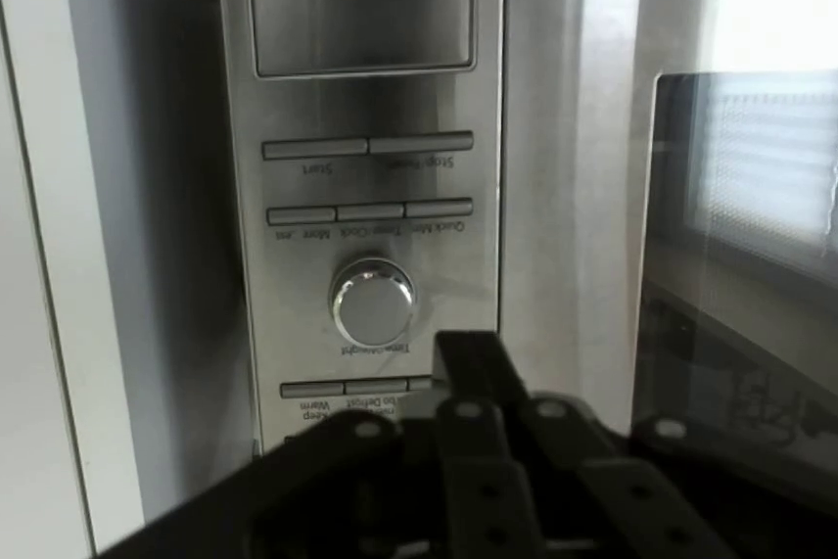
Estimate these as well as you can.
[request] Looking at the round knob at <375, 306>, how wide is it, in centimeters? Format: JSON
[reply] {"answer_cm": 2.9}
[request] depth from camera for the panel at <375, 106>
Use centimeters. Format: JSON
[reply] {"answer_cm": 22.5}
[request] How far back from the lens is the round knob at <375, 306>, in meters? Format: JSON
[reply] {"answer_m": 0.236}
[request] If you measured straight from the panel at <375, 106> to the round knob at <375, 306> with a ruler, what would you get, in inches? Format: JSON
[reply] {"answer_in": 2.5}
